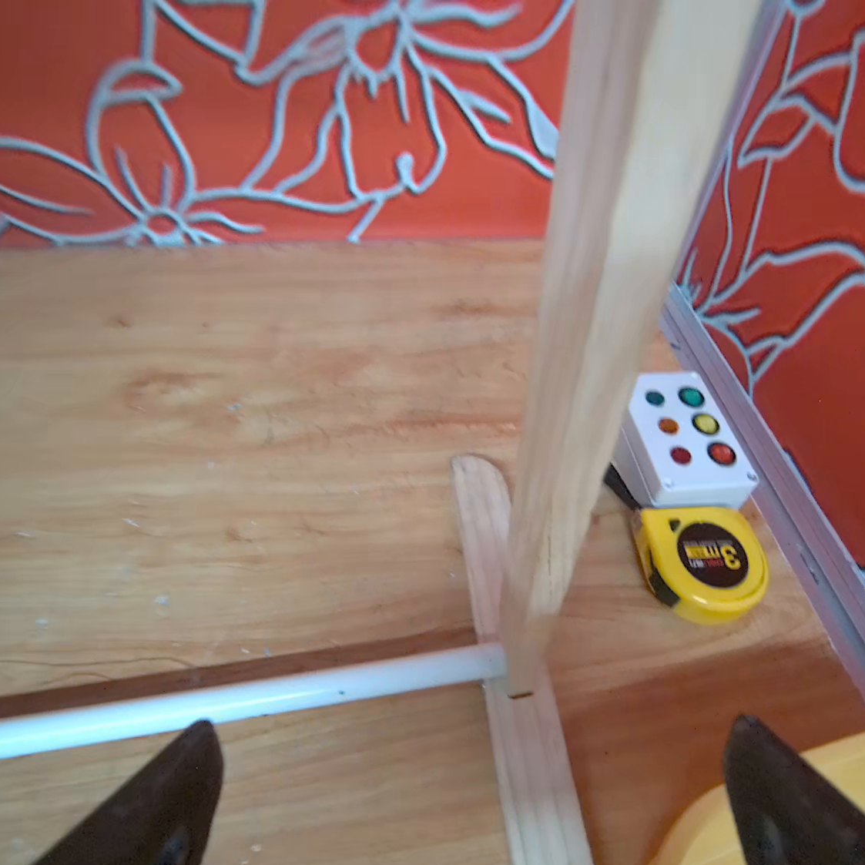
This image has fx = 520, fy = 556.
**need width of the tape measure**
60 mm

